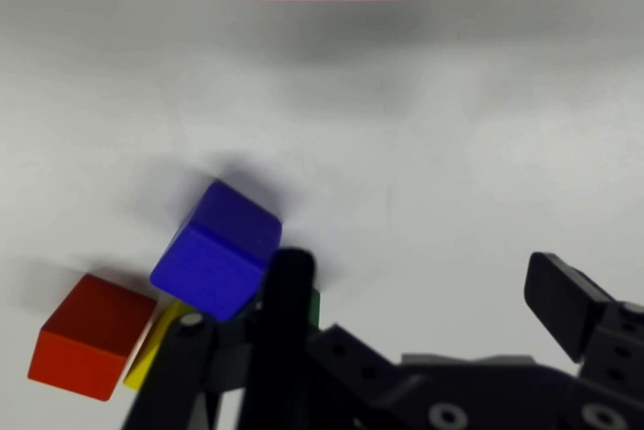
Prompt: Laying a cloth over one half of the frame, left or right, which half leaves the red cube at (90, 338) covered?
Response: Left.

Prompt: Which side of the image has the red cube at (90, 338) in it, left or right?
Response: Left.

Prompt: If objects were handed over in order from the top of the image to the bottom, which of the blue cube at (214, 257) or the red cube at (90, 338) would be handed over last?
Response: The red cube.

